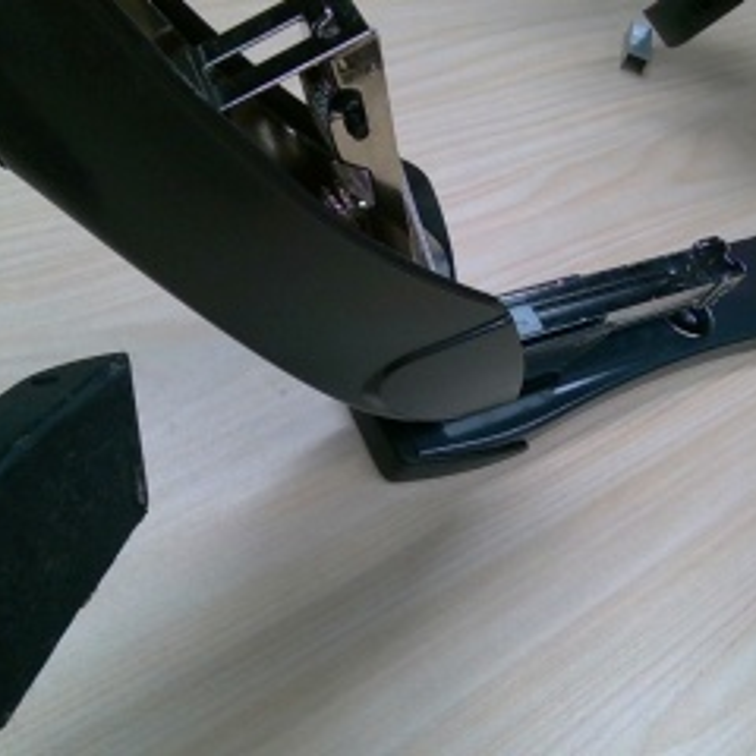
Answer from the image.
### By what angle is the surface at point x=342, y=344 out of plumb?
1 deg

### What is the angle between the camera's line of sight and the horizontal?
57 deg

